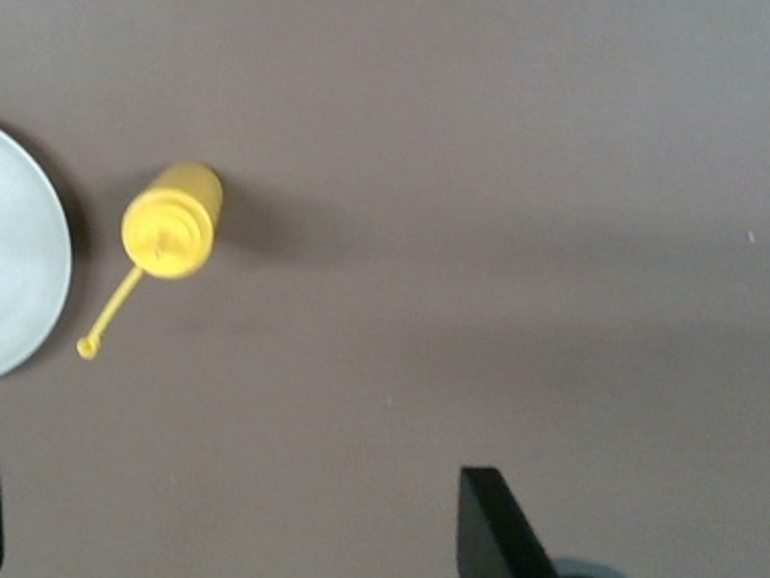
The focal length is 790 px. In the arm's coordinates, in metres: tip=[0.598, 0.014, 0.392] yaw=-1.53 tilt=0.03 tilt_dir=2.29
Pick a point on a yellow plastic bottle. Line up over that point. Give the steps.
Yellow plastic bottle: pixel (168, 225)
Where the gripper would land: (278, 210)
Gap right in the image ~ -0.052 m
Gap up in the image ~ 0.015 m
Image right, in the arm's axes = (cos(yaw), sin(yaw)) = (cos(-1.53), sin(-1.53)) = (0.041, -0.999)
Image up, in the arm's axes = (-sin(yaw), cos(yaw)) = (0.999, 0.041)
Move = gap right * image right + gap up * image up = -0.052 * (0.041, -0.999) + 0.015 * (0.999, 0.041) = (0.013, 0.053) m
Goal = tip + move = (0.598, 0.014) + (0.013, 0.053) = (0.611, 0.067) m
Length of the move = sqrt(0.013**2 + 0.053**2) = 0.055 m
Lined up before moving (within 0.02 m)? 0.055 >= 0.02, so no
